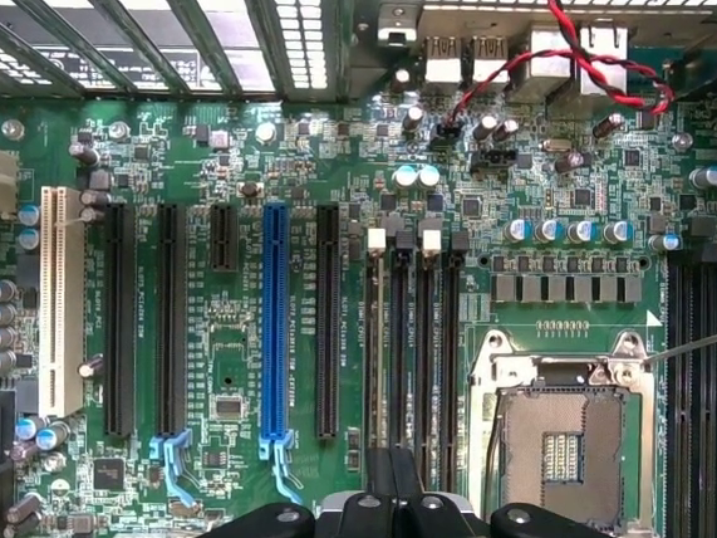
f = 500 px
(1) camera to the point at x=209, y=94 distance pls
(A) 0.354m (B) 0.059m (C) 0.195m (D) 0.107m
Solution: C
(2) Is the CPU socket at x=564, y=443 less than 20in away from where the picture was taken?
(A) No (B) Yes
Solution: B
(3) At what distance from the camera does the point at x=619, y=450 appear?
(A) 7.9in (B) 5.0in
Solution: A
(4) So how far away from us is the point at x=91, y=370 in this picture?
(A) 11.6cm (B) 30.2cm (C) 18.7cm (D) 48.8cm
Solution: C
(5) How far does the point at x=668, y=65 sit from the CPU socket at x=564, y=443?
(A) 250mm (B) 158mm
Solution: B
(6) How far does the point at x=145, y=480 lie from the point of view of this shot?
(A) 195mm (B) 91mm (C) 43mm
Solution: A
